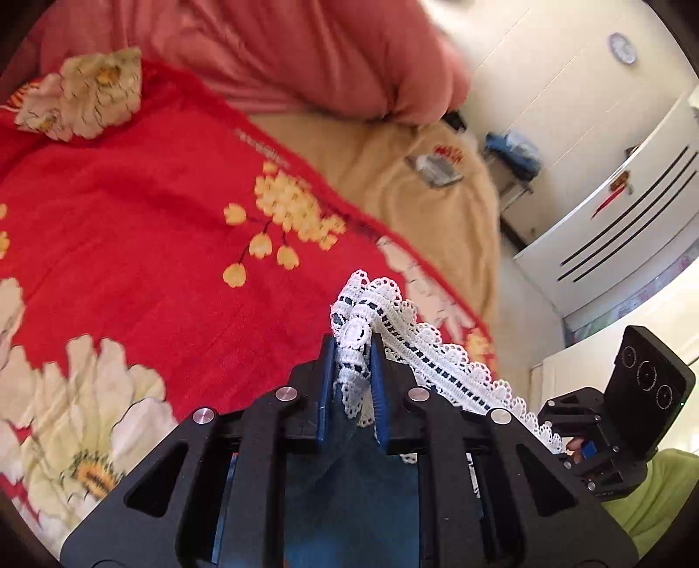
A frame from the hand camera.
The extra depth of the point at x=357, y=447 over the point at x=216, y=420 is 7.6 cm.
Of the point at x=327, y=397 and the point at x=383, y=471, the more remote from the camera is the point at x=383, y=471.
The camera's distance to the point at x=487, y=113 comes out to 125.6 cm.
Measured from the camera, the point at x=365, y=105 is 34.6 cm away.
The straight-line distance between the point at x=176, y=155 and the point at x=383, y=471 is 28.6 cm.
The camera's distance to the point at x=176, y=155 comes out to 17.8 cm.
